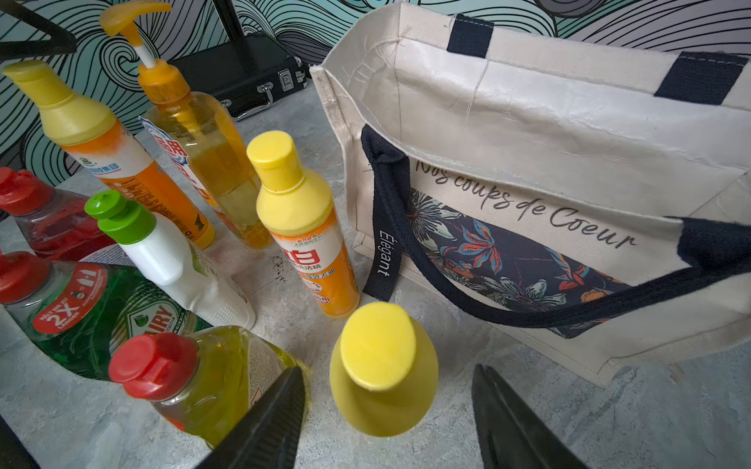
Which way, left or right in the camera view, would the yellow-capped bottle at x=295, y=197 need to slide to close the horizontal gap with the orange bottle at x=82, y=126? Answer: left
If this photo were rotated 90 degrees clockwise, would the orange bottle at x=82, y=126 be below or above the yellow-capped bottle at x=295, y=197? Answer: above
In a y-up frame laid over the photo, is the y component of the offset vector from the orange bottle at x=82, y=126 toward the yellow-capped bottle at x=295, y=197 negative or positive? Answer: negative
If you scatter-plot the objects' pixel coordinates on matplotlib's default y-up axes without inverting them, which of the orange bottle at x=82, y=126 or the yellow-capped bottle at x=295, y=197 is plotted lower? Answer: the orange bottle
